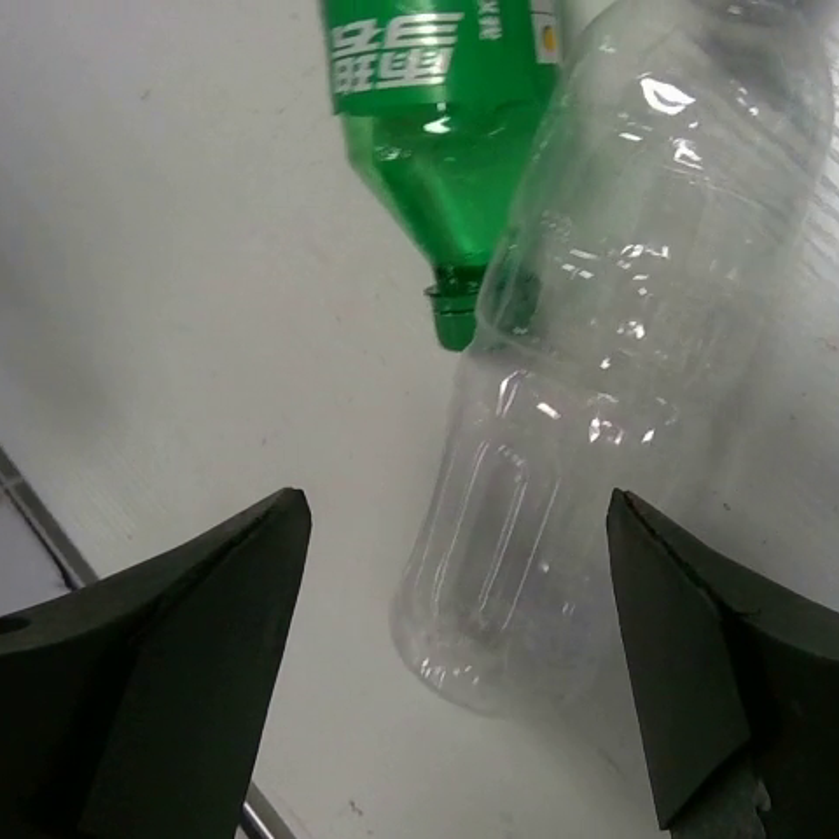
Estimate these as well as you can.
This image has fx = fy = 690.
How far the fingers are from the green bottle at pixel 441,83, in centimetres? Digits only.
10

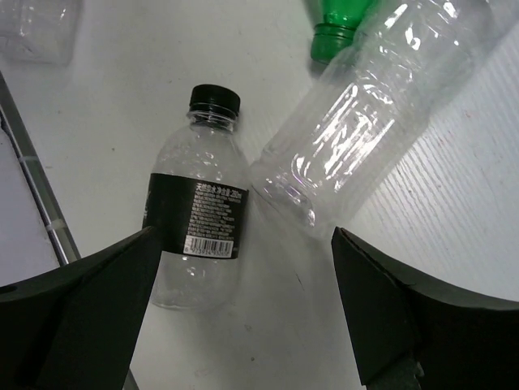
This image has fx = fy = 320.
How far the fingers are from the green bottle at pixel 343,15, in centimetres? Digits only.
14

